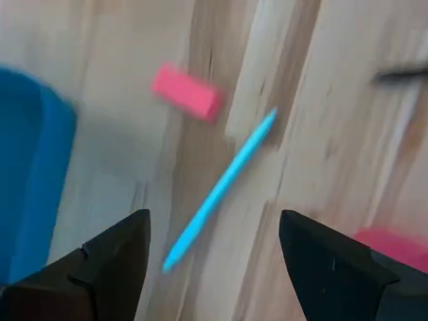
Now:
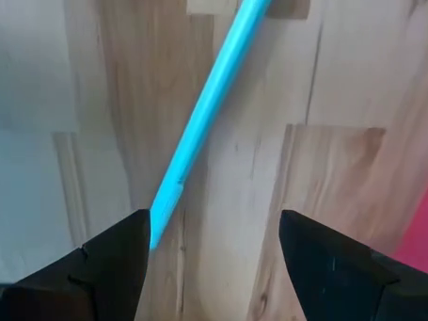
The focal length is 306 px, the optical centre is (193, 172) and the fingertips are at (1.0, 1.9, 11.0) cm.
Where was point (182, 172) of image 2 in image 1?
[204, 216]
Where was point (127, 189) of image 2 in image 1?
[167, 230]
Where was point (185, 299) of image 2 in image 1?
[183, 318]
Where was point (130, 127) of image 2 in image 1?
[181, 187]
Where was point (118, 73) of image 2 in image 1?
[183, 154]
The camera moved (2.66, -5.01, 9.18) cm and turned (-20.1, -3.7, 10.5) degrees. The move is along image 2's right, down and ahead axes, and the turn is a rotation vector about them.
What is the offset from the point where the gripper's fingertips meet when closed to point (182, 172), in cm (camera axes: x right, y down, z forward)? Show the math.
Match in image 1: (204, 216)
Lens distortion: small
With the camera's turn undone = (204, 216) rotated by (20.1, 3.7, -10.5) degrees = (222, 103)
Disparity in y = 103 - 172 = -69 px
Pixels from centre = 103 - 172 = -69 px
Depth = (focal length * move down - pixels from centre * move ahead) / disparity = (306 * (-5.01) - (-69) * 9.18) / (-69) = (-1533.06 - (-633.42)) / (-69) = -899.64 / (-69) = 13.0 cm
Right of the camera = (x - centre x) * depth / focal length = (182 - 193) * 13.0 / 306 = -0.5 cm
Down from the camera = (y - centre y) * depth / focal length = (172 - 172) * 13.0 / 306 = 0.0 cm
Offset = (right, down, depth) - fingertips = (-0.5, 0.0, 13.0) - (1.0, 1.9, 11.0) = (-1.5, -1.9, 2.0) cm
If I closed now, would that point be between the fingertips? no
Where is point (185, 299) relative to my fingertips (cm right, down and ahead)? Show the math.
Match in image 1: (183, 318)
Lens distortion: small
With the camera's turn undone = (183, 318) rotated by (20.1, 3.7, -10.5) degrees = (218, 199)
Disparity in y = 199 - 299 = -100 px
Pixels from centre = 199 - 172 = 27 px
Depth = (focal length * move down - pixels from centre * move ahead) / disparity = (306 * (-5.01) - 27 * 9.18) / (-100) = (-1533.06 - 247.86) / (-100) = -1780.92 / (-100) = 17.8 cm
Right of the camera = (x - centre x) * depth / focal length = (185 - 193) * 17.8 / 306 = -0.5 cm
Down from the camera = (y - centre y) * depth / focal length = (299 - 172) * 17.8 / 306 = 7.4 cm
Offset = (right, down, depth) - fingertips = (-0.5, 7.4, 17.8) - (1.0, 1.9, 11.0) = (-1.5, 5.5, 6.8) cm
If I closed now, would that point be between the fingertips? no
